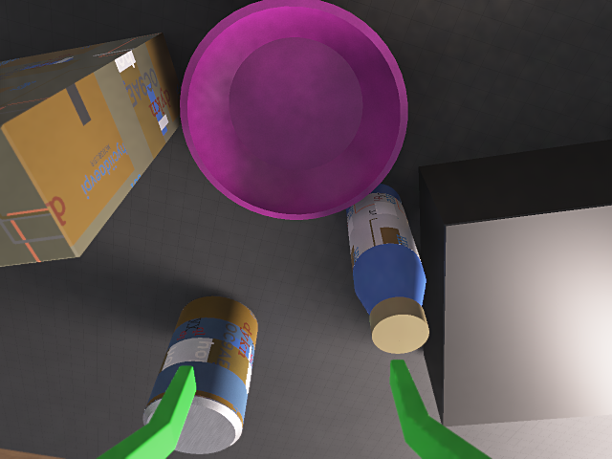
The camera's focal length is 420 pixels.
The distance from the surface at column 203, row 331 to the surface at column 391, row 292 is 18.1 cm.
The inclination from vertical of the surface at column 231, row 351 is 0 degrees.
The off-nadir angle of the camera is 34 degrees.
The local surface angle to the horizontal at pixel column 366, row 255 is 90 degrees.
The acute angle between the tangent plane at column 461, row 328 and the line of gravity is 90 degrees.
